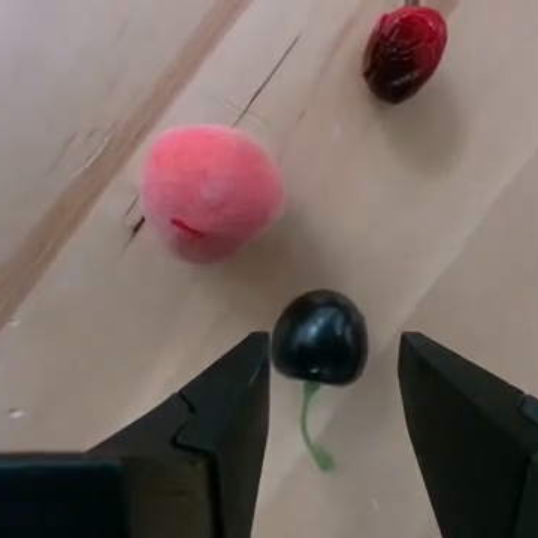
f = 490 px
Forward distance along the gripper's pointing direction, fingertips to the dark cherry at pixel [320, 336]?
1.1 centimeters forward.
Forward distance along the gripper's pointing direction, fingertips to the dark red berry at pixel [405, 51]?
3.1 centimeters forward.
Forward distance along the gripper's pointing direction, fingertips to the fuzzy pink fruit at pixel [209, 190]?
0.5 centimeters forward.
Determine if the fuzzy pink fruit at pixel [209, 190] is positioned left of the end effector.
yes
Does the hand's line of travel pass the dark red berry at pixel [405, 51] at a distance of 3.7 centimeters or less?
no
